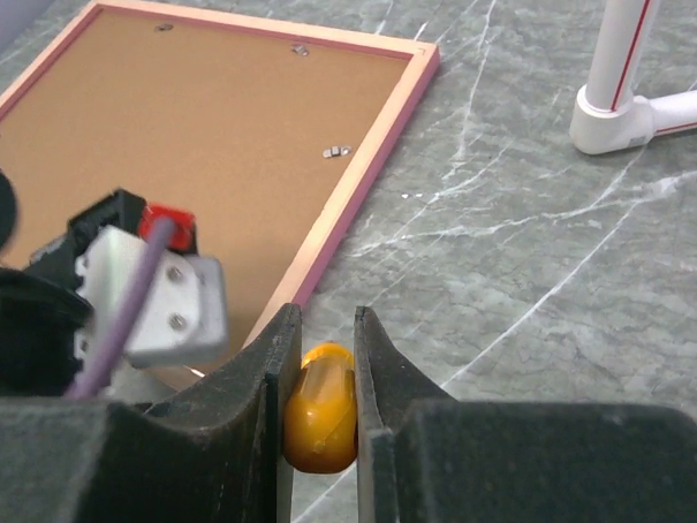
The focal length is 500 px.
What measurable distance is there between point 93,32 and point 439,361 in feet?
1.779

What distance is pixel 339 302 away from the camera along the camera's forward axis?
1.147 ft

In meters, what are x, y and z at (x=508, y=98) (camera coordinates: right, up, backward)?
(0.129, 0.131, -0.398)

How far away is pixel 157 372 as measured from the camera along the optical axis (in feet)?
1.125

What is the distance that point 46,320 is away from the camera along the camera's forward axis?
0.734ft

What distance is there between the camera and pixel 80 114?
0.504 m

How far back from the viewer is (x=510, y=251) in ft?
1.106

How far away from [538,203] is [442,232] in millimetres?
69

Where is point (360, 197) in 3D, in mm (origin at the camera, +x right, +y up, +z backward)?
(9, 48, -379)

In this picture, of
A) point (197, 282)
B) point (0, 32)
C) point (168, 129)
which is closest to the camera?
point (197, 282)

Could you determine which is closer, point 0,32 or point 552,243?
point 552,243

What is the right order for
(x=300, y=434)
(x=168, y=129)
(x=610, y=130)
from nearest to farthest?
(x=300, y=434), (x=610, y=130), (x=168, y=129)

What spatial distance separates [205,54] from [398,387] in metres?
0.499

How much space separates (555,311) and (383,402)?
10.41 inches

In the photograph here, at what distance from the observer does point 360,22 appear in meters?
0.483

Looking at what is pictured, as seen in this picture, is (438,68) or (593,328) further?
(438,68)

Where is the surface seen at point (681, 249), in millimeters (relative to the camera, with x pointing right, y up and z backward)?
(209, 8, -311)

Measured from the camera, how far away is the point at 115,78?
1.699ft

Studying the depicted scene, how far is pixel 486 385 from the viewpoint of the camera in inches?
11.85

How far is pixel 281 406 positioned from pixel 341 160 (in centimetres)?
32.4

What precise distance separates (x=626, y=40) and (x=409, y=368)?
26.0 cm

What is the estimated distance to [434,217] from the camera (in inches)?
14.30

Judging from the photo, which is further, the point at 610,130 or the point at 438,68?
the point at 438,68
